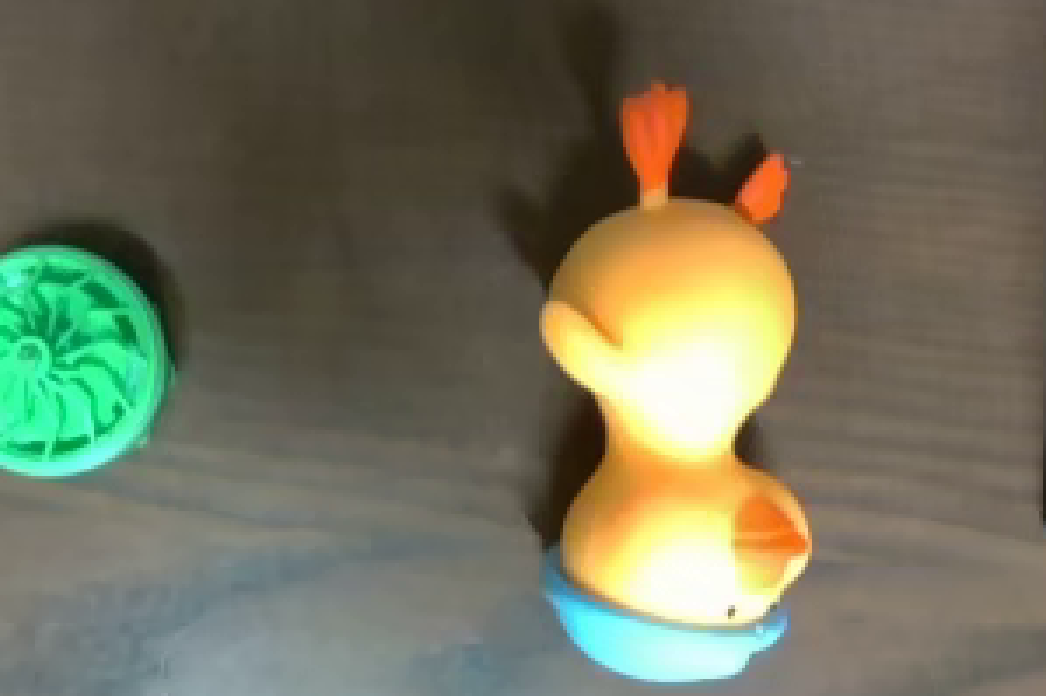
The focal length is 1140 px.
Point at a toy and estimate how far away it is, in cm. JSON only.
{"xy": [669, 313], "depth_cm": 23.3}
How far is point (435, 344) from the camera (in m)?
0.280
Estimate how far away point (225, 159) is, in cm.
27.9
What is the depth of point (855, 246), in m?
0.281
